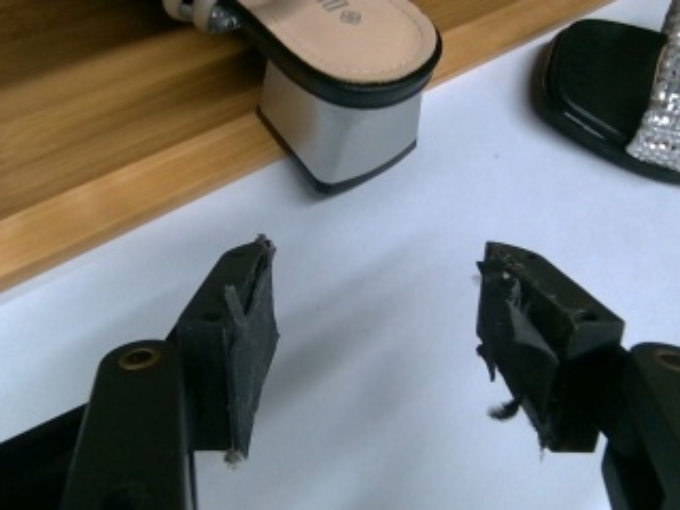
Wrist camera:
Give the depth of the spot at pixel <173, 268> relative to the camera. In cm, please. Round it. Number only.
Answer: 17
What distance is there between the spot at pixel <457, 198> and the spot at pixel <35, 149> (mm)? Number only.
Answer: 171
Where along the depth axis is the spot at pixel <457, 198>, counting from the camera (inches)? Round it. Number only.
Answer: 8
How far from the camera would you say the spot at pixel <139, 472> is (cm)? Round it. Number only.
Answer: 5
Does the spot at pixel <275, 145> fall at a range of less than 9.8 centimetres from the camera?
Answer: No
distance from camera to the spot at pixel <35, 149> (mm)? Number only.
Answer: 175
